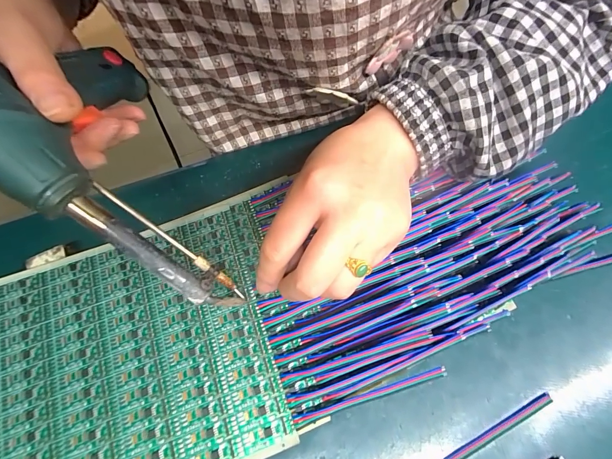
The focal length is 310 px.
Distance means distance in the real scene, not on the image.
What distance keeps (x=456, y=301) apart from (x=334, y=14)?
0.615 ft

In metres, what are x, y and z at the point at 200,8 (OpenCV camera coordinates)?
(-0.058, -0.124, 0.179)

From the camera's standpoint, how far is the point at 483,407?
0.204m

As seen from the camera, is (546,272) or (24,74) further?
(546,272)

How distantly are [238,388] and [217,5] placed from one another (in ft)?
0.738

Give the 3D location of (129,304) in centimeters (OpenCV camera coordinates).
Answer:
(-11.9, 5.1, 22.2)

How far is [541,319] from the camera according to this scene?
217 mm

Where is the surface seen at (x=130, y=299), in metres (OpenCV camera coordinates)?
(-0.119, 0.048, 0.224)

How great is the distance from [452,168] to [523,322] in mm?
124

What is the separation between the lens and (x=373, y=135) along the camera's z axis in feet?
0.637

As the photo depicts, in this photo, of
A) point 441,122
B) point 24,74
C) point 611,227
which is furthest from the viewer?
point 611,227

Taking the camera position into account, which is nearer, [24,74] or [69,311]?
[24,74]

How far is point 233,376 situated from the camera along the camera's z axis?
20.4 centimetres

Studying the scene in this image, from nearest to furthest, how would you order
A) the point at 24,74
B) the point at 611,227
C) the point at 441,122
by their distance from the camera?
the point at 24,74, the point at 441,122, the point at 611,227

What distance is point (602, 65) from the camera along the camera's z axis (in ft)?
0.692

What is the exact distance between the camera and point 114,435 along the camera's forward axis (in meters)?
0.198

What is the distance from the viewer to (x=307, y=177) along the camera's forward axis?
0.525 feet

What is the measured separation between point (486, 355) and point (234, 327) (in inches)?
6.91

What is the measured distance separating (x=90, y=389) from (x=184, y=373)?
0.187 feet

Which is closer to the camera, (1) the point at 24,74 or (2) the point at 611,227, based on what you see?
(1) the point at 24,74

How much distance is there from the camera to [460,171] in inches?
8.87

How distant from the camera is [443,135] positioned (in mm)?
198

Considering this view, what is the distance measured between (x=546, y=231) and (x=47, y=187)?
12.08 inches
